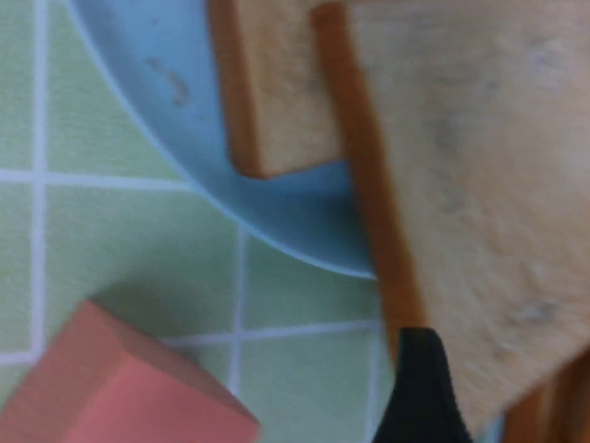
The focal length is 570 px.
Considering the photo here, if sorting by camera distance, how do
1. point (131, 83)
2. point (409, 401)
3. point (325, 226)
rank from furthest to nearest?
1. point (325, 226)
2. point (131, 83)
3. point (409, 401)

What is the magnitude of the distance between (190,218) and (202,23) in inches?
1.87

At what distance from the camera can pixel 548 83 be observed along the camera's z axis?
156 mm

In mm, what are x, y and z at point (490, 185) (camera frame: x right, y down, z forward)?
(52, -9, 148)

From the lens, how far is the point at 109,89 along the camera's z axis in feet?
0.449

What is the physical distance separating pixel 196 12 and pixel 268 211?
5.0 centimetres

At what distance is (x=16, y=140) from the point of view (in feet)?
0.420

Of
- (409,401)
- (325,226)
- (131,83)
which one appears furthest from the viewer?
(325,226)

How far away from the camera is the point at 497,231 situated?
0.495 ft

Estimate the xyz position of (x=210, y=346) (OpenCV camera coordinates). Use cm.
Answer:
(-2.3, 3.4, 15.5)

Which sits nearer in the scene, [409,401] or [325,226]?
[409,401]

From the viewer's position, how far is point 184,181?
14.7 cm

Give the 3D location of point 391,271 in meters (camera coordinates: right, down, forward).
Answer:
(0.024, 0.013, 0.143)

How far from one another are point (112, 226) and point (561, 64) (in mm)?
128

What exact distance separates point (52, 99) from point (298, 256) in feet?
0.214

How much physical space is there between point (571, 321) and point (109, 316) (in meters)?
0.134

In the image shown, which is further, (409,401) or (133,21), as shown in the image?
(133,21)

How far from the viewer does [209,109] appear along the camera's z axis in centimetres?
14.1

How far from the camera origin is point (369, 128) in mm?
131

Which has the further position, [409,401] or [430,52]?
[430,52]

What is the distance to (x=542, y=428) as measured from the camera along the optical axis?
0.204 meters

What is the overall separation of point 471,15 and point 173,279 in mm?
99

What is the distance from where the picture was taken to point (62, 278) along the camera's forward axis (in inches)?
5.30
